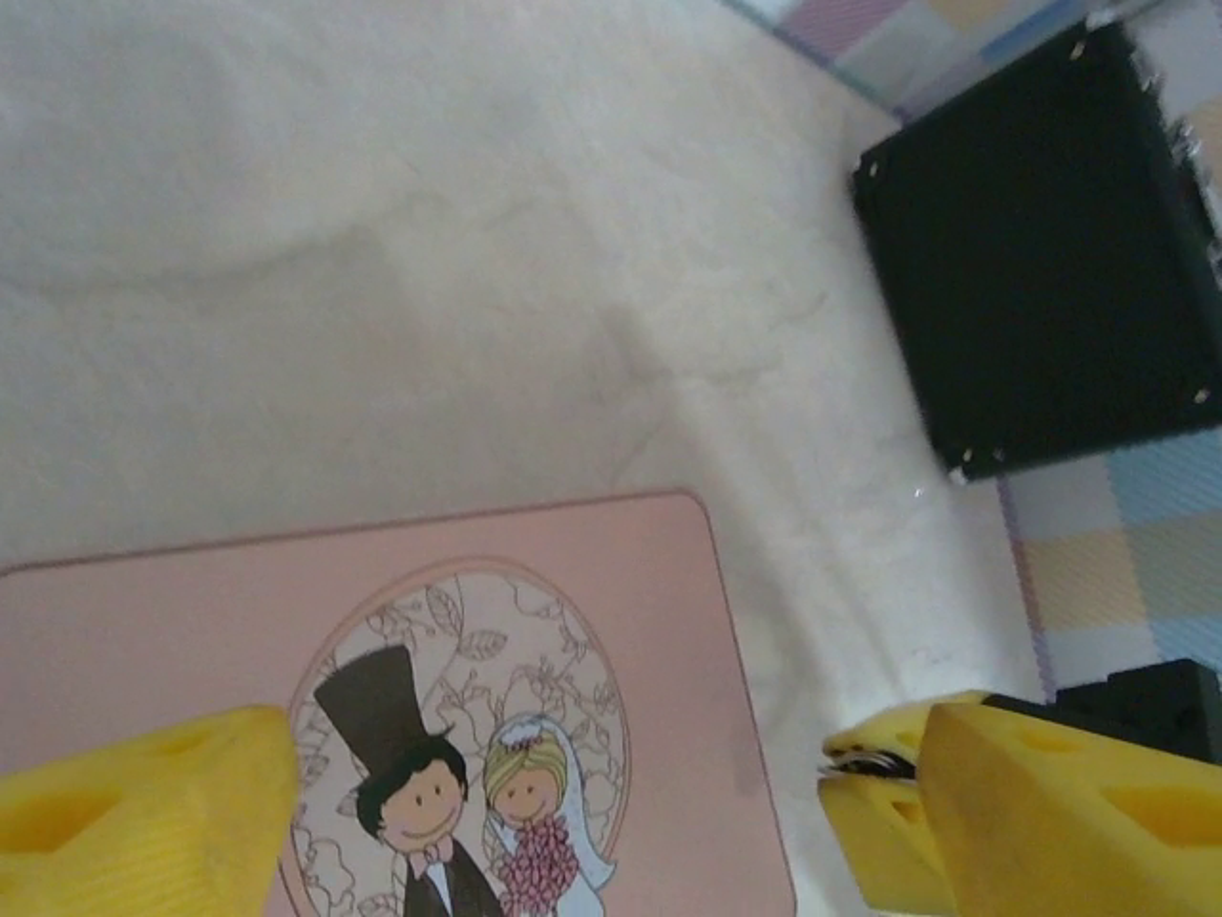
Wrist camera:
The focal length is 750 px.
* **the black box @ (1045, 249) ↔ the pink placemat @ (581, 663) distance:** 500 millimetres.
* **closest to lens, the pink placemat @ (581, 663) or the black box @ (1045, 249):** The pink placemat.
